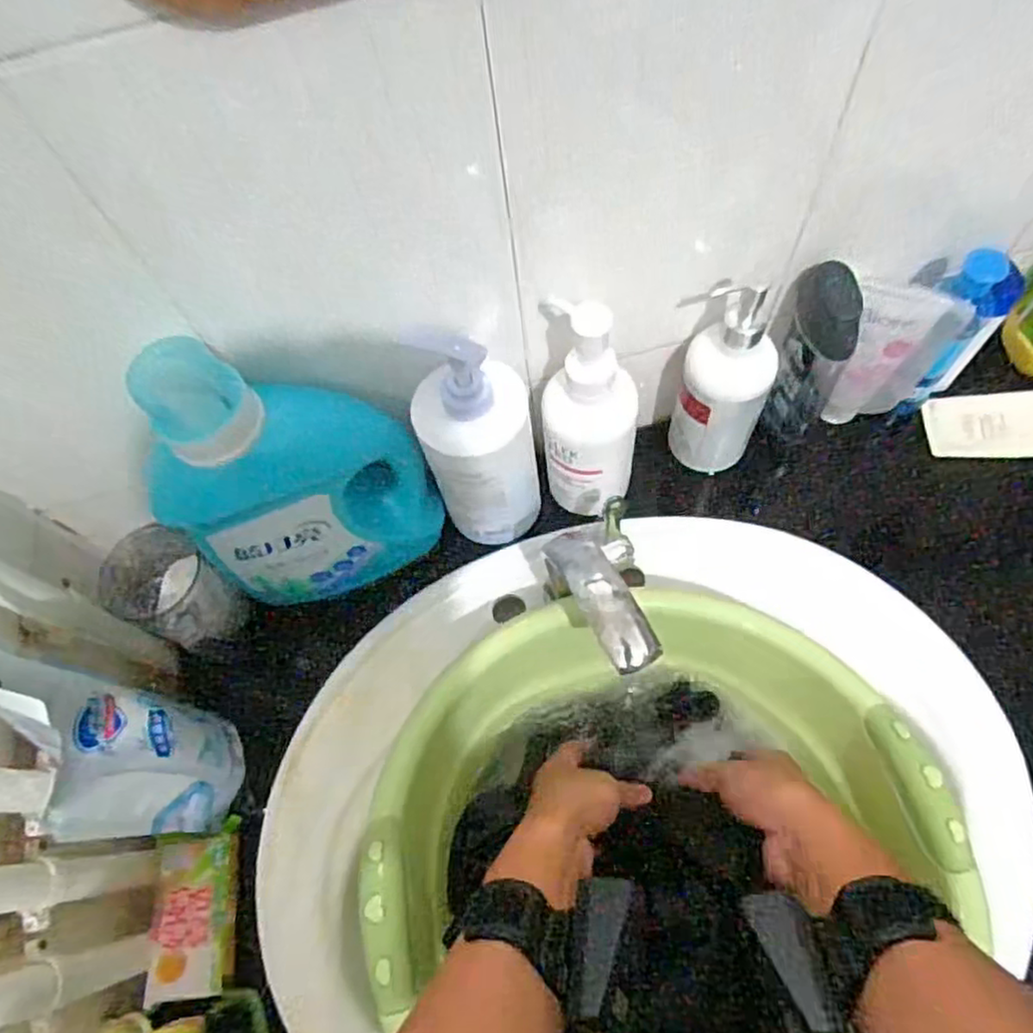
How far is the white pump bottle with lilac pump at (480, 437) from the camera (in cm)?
52.1
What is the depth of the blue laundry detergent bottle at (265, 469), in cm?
49.1
